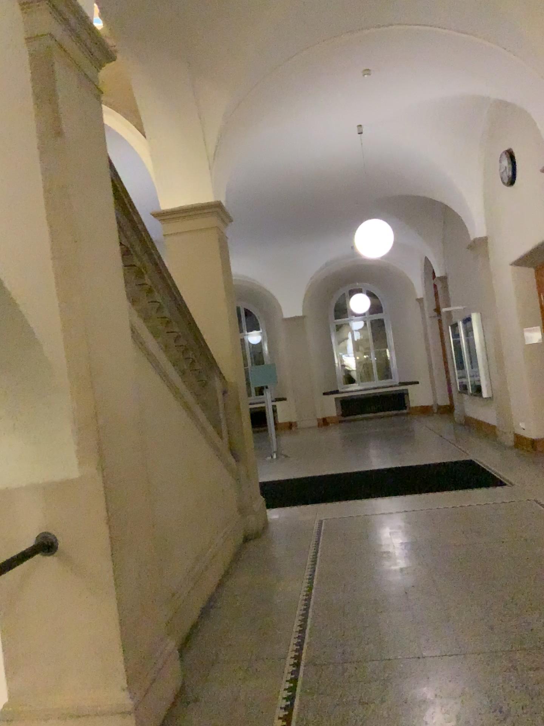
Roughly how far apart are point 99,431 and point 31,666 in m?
1.00

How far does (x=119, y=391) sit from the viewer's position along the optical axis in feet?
8.95

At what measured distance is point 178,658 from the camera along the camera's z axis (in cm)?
328

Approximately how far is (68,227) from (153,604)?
70.1 inches

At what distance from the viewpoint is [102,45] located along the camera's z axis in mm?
3045

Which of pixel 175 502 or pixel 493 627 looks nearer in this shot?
pixel 493 627

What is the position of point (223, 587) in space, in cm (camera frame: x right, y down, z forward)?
(-34, 168, 438)

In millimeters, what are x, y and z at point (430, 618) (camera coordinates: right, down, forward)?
(908, 1493, 3430)

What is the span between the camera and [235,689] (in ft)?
9.59

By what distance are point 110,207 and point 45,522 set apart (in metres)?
1.55

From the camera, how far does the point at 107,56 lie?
10.2 ft

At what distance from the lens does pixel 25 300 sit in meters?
2.31

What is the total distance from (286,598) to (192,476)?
1.09m

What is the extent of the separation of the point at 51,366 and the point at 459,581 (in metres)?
2.95

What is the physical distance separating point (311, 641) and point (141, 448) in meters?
1.42

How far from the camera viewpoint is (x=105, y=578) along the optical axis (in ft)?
8.14

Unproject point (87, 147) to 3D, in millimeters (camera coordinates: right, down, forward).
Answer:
(-877, -995, 2896)

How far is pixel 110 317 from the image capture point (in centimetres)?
282

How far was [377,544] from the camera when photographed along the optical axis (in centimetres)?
495
